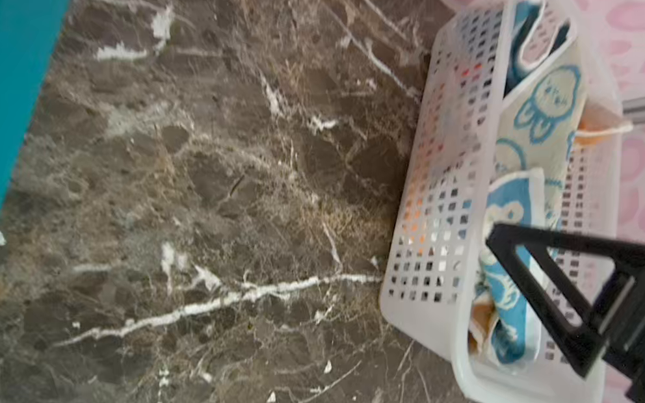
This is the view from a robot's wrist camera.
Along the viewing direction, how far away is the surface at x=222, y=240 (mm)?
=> 284 millimeters
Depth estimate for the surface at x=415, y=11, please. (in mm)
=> 429 millimeters
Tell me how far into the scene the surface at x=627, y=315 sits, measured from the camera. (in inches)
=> 7.7 inches
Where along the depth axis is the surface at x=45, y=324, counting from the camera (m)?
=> 0.220 meters
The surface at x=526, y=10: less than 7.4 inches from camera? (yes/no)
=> no
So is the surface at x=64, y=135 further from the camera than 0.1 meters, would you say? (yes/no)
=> yes
